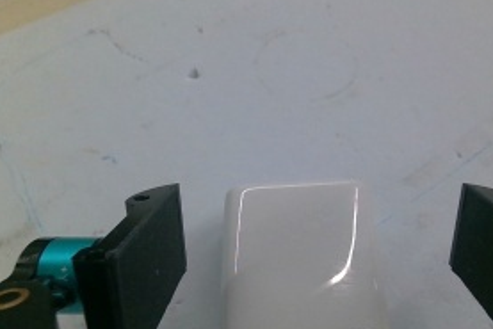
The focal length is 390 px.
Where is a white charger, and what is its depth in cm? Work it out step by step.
Location: (305, 297)
Edges: (224, 297), (379, 290)
Apparent size = sqrt((379 - 224)^2 + (297 - 290)^2) = 155 px
True size: about 4.3 cm
Depth = focal length * true size / apparent size = 390 * 4.3 / 155 = 10.8 cm
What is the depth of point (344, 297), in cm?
10.6
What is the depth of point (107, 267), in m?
0.068
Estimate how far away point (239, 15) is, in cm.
21.2
